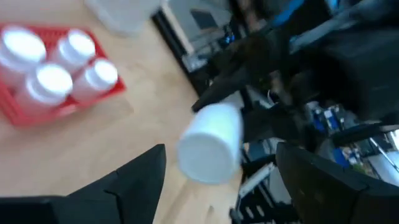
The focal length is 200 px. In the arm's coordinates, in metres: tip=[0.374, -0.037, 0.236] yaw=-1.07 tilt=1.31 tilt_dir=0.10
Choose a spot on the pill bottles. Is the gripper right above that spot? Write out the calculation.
Pill bottles: at (59, 68)
Going straight down, the gripper lands at: (22, 221)
Offset right in the picture ≈ -0.066 m, after correcting for the viewing angle (in raw pixels, the point is right of the landing spot)
Offset up in the picture ≈ 0.138 m
Picture right, in the arm's axes = (cos(yaw), sin(yaw)) = (cos(-1.07), sin(-1.07)) = (0.480, -0.877)
Picture up, in the arm's axes = (-sin(yaw), cos(yaw)) = (0.877, 0.480)
Move = offset right × picture right + offset up × picture up = -0.066 × (0.480, -0.877) + 0.138 × (0.877, 0.480) = (0.089, 0.124) m
Goal = tip + move = (0.374, -0.037) + (0.089, 0.124) = (0.463, 0.087) m
Length of the move = √(0.089² + 0.124²) = 0.153 m
Lined up (within 0.02 m)? 0.153 ≥ 0.02, so no
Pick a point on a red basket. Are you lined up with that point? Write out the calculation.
Red basket: at (24, 117)
Going straight down, the gripper lands at: (22, 221)
Offset right in the picture ≈ -0.058 m
Offset up in the picture ≈ 0.091 m
Picture right, in the arm's axes = (cos(yaw), sin(yaw)) = (cos(-1.07), sin(-1.07)) = (0.480, -0.877)
Picture up, in the arm's axes = (-sin(yaw), cos(yaw)) = (0.877, 0.480)
Move = offset right × picture right + offset up × picture up = -0.058 × (0.480, -0.877) + 0.091 × (0.877, 0.480) = (0.052, 0.095) m
Goal = tip + move = (0.374, -0.037) + (0.052, 0.095) = (0.426, 0.058) m
Length of the move = √(0.052² + 0.095²) = 0.108 m
Lined up (within 0.02 m)? 0.108 ≥ 0.02, so no
